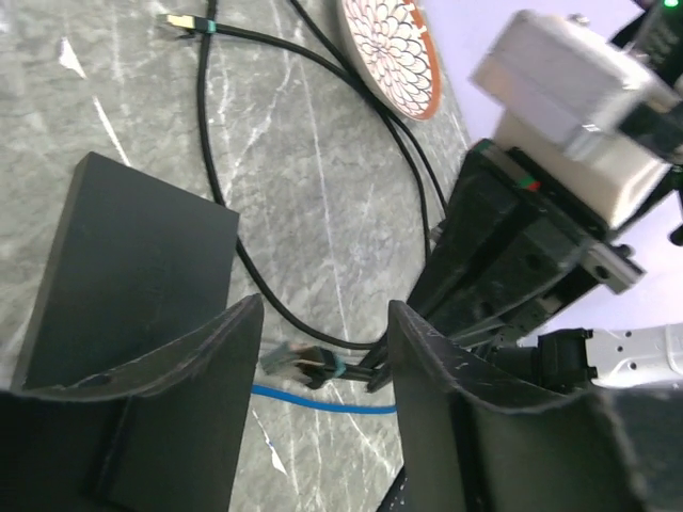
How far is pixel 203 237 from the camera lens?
268 millimetres

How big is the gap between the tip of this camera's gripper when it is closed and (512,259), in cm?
7.6

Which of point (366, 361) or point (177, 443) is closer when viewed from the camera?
point (177, 443)

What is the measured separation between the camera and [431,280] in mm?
191

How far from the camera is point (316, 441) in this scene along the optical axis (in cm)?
34.0

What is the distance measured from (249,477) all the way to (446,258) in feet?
0.709

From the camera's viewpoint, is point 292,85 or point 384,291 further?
point 384,291

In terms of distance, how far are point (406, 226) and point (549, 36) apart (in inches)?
15.75

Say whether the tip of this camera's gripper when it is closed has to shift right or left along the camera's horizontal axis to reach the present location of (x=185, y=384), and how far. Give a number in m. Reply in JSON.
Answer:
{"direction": "left", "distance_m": 0.023}

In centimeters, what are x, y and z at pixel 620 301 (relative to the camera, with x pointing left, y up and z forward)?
(-51.2, -7.8, 75.5)

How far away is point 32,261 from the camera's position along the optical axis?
0.218m

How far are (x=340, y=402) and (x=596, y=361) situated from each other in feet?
1.032

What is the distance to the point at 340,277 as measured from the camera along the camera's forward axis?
0.400 m

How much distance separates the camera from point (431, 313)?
0.641ft

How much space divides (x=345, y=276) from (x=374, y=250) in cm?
6.0

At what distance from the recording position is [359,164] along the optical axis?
458 mm

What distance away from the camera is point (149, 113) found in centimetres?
28.4

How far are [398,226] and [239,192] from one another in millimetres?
223

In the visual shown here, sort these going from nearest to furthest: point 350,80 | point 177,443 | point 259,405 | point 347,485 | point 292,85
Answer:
1. point 177,443
2. point 259,405
3. point 347,485
4. point 292,85
5. point 350,80

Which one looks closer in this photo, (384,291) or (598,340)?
(384,291)

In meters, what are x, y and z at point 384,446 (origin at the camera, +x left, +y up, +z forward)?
(-0.043, -0.182, 0.403)

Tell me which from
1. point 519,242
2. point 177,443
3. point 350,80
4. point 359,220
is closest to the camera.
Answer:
point 177,443

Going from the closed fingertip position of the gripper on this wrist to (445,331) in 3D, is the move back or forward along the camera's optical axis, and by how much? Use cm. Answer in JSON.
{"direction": "forward", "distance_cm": 4.2}

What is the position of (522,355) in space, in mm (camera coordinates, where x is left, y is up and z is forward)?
(-244, -130, 557)

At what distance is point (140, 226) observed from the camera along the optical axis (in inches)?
9.40

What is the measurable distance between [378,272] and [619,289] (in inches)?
11.81

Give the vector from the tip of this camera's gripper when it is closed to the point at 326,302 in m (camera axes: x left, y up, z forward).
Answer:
(0.007, -0.022, 0.229)
